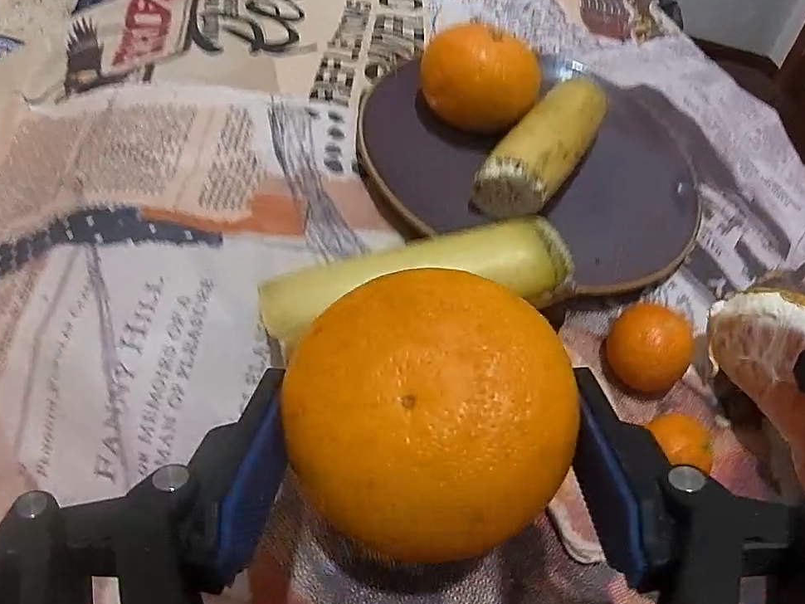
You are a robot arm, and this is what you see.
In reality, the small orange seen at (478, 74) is 67 mm wide.
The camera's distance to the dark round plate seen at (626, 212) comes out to 265 mm.
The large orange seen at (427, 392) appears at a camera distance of 85 mm.
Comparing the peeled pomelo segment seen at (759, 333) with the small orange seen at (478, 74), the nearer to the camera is the peeled pomelo segment.
